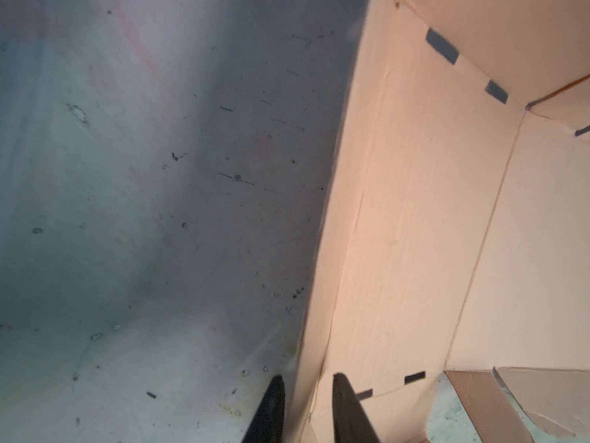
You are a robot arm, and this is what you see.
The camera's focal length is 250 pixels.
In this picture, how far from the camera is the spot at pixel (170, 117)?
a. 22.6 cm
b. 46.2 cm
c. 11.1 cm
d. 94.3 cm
c. 11.1 cm
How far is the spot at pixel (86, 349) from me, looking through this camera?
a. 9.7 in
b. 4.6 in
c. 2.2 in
b. 4.6 in
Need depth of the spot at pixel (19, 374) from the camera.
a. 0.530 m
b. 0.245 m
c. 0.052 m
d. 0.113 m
d. 0.113 m
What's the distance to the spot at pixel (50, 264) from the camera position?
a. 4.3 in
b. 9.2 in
a. 4.3 in
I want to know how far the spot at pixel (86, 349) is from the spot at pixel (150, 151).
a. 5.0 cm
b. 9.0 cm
b. 9.0 cm
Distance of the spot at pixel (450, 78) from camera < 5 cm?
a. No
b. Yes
a. No
